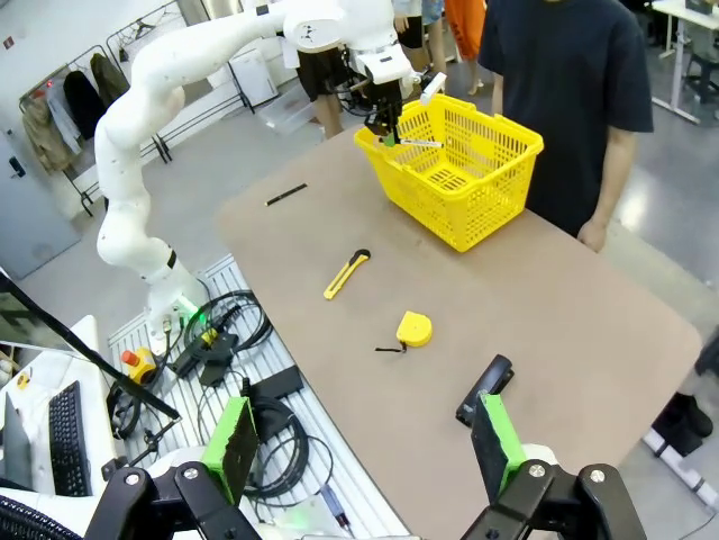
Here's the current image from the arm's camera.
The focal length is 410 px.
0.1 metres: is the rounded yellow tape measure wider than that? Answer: No
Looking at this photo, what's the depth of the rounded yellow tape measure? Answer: The depth is 0.709 metres.
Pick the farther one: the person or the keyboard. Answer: The keyboard.
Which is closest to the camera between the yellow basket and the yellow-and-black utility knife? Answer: Pretty sure it's the yellow basket.
